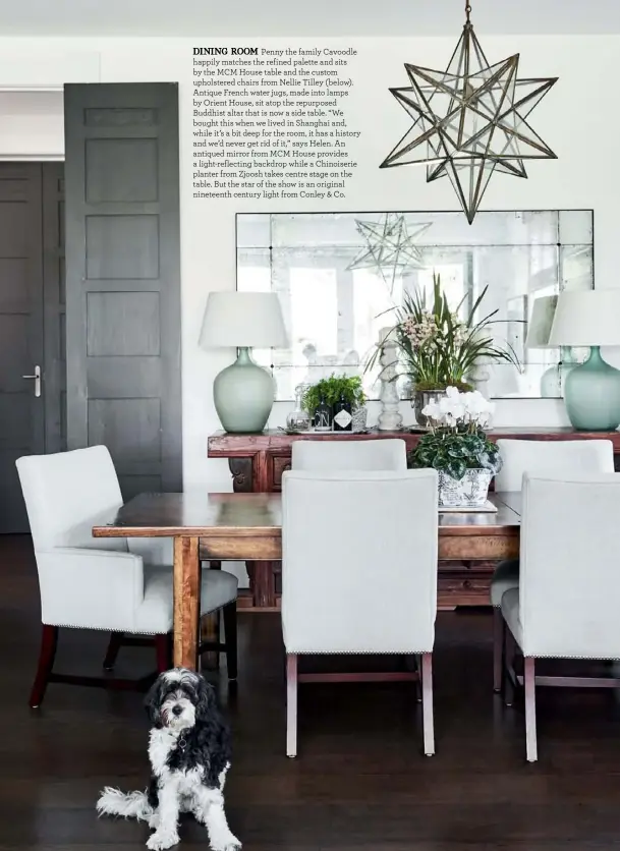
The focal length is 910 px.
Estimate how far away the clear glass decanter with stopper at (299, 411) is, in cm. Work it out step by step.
Edges: (298, 384), (298, 433)
True size ~ 24.1 cm
Apparent size = 433 - 384 = 49 px
Distance from the camera = focal length * true size / apparent size = 910 * 24.1 / 49 = 447.6 cm
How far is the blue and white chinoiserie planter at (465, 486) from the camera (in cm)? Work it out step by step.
Edges: (438, 476), (492, 476)
True size ~ 18.6 cm
Apparent size = 492 - 438 = 54 px
Distance from the camera = focal length * true size / apparent size = 910 * 18.6 / 54 = 313.4 cm
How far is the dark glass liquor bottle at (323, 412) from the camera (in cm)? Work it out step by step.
Edges: (322, 397), (322, 431)
True size ~ 16.9 cm
Apparent size = 431 - 397 = 34 px
Distance from the camera = focal length * true size / apparent size = 910 * 16.9 / 34 = 452.3 cm
